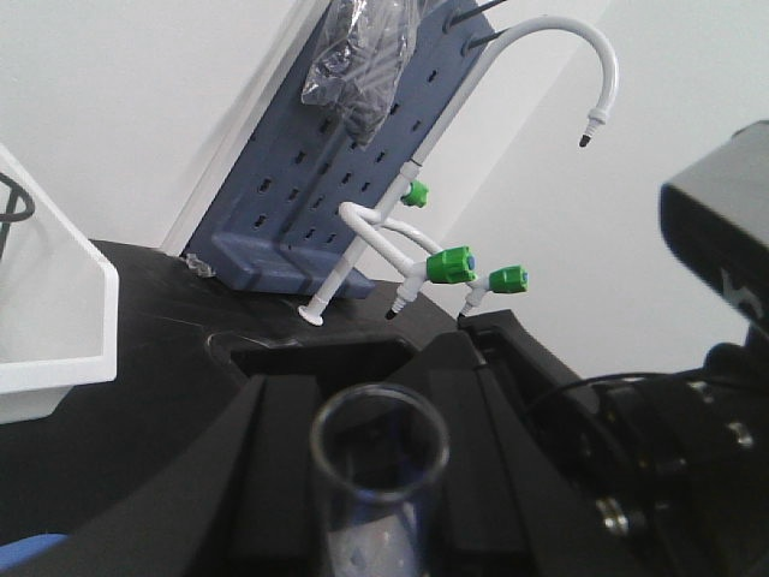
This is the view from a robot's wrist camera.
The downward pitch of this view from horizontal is 13°.
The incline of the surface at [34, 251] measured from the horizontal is 78°.
